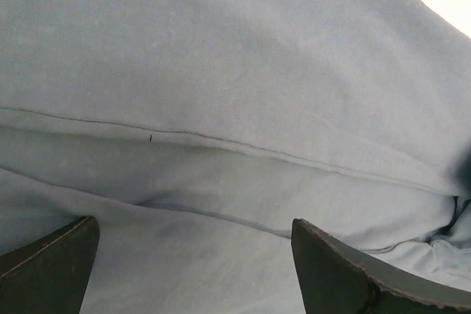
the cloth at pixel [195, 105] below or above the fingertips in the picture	above
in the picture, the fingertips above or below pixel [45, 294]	above
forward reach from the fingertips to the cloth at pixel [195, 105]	5.1 centimeters
